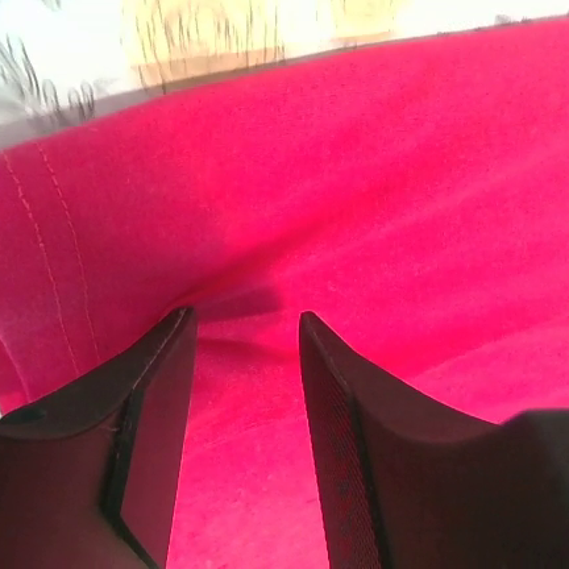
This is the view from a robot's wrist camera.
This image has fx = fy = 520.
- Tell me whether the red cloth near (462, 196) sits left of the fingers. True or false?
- False
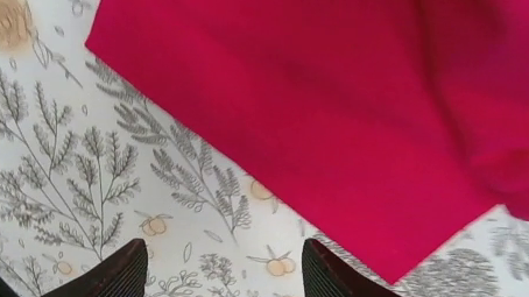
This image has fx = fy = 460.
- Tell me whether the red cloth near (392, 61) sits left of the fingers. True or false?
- False
